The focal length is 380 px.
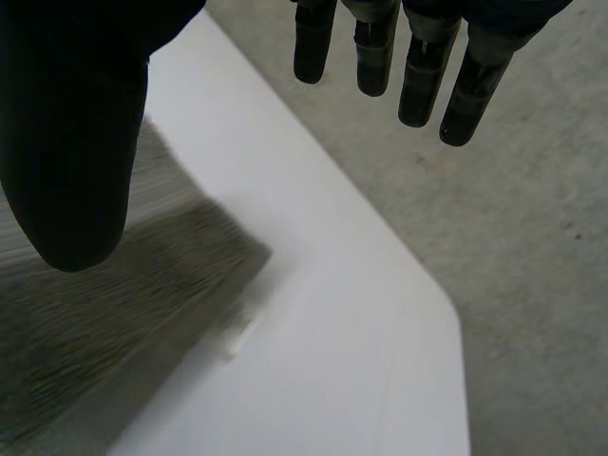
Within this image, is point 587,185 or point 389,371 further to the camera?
point 587,185

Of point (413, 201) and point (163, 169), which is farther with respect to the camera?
point (413, 201)

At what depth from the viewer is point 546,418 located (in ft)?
2.15

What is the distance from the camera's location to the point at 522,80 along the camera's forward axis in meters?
0.51

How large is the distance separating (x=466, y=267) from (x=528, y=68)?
30.5cm

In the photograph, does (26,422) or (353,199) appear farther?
(353,199)

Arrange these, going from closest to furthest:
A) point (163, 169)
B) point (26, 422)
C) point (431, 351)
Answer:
point (26, 422) < point (163, 169) < point (431, 351)

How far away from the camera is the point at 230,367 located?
224mm

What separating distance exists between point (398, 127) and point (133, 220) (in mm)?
450

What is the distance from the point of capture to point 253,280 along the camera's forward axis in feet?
0.95

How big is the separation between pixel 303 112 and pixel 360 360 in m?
0.42

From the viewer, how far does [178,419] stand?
183 millimetres

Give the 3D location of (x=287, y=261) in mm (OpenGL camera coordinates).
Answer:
(-12, -33, -340)

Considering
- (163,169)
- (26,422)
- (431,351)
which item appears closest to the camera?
(26,422)

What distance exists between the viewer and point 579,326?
587 mm

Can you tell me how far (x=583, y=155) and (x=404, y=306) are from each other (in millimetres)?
328

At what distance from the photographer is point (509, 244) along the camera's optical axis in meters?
0.58

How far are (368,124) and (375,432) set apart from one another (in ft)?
1.46

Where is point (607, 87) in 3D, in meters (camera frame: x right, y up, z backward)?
(0.395, 0.177, -0.478)

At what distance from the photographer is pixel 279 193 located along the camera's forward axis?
1.356ft

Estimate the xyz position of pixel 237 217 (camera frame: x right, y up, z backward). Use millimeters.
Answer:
(-55, 7, -328)

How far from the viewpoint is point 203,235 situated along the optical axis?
281mm

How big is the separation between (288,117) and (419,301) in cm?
34.2
